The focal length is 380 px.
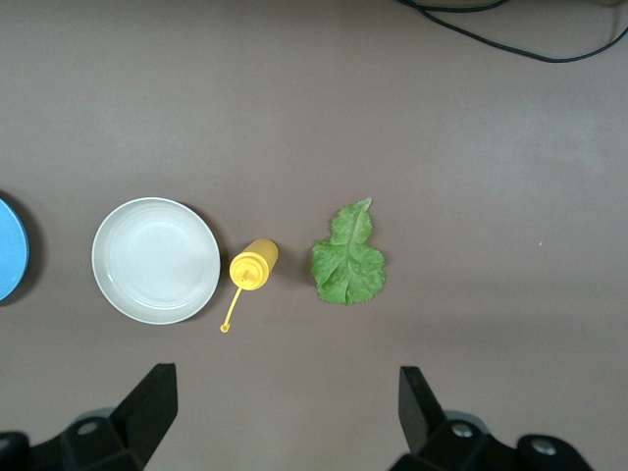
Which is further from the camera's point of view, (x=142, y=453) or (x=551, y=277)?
(x=551, y=277)

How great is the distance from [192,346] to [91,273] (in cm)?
20.2

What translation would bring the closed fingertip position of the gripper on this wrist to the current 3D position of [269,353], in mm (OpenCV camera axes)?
(-67, 132, 460)

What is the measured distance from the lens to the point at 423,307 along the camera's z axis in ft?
2.002

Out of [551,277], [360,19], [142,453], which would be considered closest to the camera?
[142,453]

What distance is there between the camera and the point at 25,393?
2.092 ft

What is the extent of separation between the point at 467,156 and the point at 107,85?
1.827 ft

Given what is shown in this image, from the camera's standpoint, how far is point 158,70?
22.22 inches

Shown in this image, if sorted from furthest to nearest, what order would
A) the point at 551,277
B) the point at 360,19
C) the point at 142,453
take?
the point at 551,277 > the point at 360,19 > the point at 142,453

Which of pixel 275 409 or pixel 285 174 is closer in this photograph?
pixel 285 174

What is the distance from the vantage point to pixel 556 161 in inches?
22.72

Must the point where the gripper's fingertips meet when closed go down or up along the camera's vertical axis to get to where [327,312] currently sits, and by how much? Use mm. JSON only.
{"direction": "down", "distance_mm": 62}

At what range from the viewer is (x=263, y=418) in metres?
0.639

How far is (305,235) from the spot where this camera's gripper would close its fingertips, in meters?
0.438

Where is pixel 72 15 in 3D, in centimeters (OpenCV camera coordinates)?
(-36.1, -32.8, 55.6)

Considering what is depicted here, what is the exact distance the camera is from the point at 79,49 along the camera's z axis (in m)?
0.562

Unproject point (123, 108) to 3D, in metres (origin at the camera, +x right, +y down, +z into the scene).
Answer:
(-0.294, -0.196, 0.574)

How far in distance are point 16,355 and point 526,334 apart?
845 mm

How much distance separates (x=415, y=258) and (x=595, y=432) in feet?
1.415

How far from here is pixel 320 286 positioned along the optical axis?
0.586 meters

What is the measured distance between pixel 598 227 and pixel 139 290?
2.399ft

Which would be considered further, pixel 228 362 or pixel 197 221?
pixel 228 362

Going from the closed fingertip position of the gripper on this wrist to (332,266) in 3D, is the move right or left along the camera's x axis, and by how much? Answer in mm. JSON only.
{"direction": "right", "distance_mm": 35}

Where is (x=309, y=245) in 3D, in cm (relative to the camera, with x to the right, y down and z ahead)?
(-1.1, 1.4, 60.0)

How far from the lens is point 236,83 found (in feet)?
1.855

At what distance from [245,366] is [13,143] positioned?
50.6cm

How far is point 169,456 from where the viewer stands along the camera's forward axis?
2.133 feet
